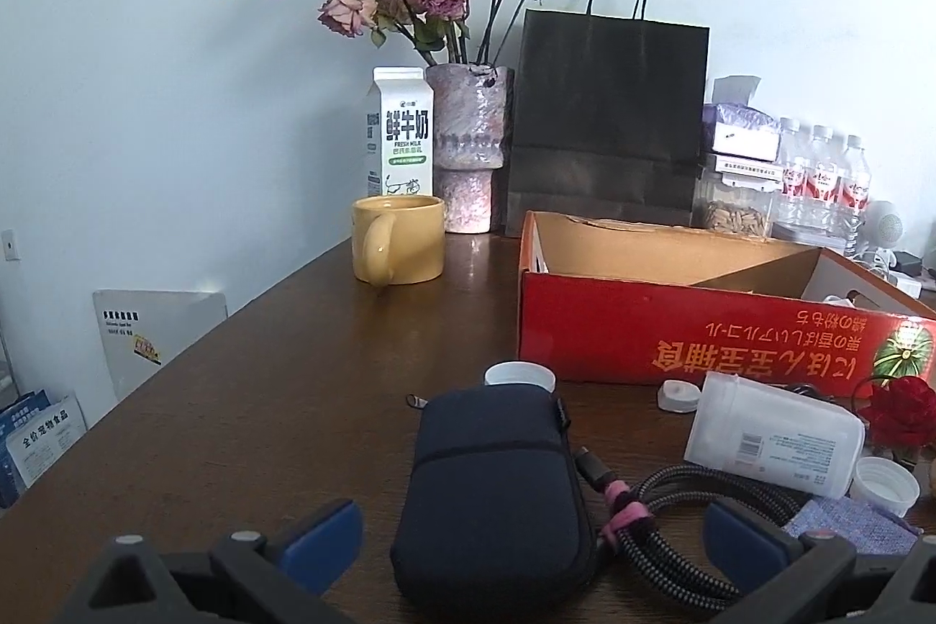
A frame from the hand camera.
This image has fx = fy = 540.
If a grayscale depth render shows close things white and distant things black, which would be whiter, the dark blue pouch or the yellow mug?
the dark blue pouch

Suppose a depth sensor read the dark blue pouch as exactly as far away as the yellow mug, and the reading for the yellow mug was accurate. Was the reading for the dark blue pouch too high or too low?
too high

